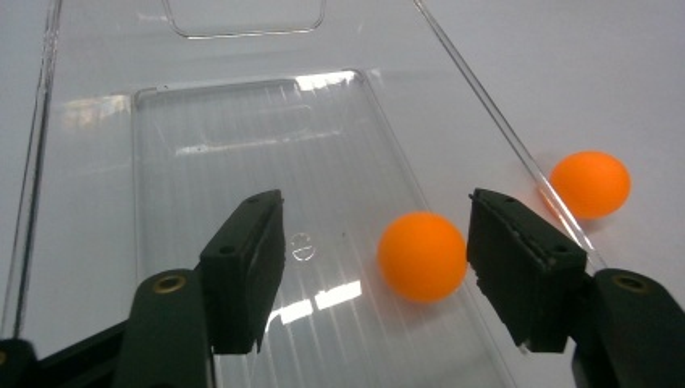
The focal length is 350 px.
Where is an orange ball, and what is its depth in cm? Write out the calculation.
Position in the image: (422, 246)
Opposite edges: (422, 212), (422, 301)
Size in pixels = 301 - 212 = 89 px
Actual size: about 4.0 cm
Distance from the camera = focal length * actual size / size in pixels = 350 * 4.0 / 89 = 15.7 cm
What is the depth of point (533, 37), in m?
0.321
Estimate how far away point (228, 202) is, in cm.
18.8
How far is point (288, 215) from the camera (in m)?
0.188
